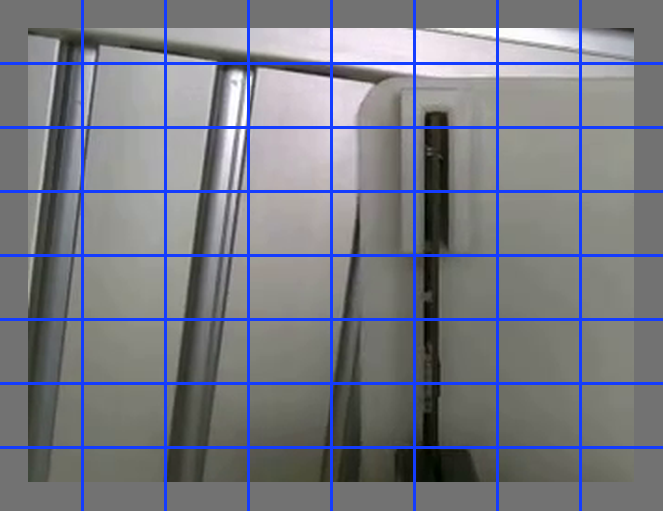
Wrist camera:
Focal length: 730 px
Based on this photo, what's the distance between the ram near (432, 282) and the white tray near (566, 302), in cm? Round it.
Around 3 cm, point to point.

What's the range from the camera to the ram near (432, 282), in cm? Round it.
Close to 17 cm.

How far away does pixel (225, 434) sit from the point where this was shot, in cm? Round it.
The depth is 19 cm.

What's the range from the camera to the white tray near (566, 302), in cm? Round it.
I'd say 18 cm.

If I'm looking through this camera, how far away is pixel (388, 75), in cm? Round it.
Maybe 18 cm.

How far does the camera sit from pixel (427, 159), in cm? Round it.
Depth: 16 cm.

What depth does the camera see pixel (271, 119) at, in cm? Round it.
About 18 cm.

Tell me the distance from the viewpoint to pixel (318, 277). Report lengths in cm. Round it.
19 cm or so.

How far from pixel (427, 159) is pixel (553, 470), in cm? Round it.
Straight line: 8 cm.

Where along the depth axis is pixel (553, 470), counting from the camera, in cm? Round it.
I'd say 18 cm.

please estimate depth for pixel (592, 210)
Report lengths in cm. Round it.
17 cm or so.

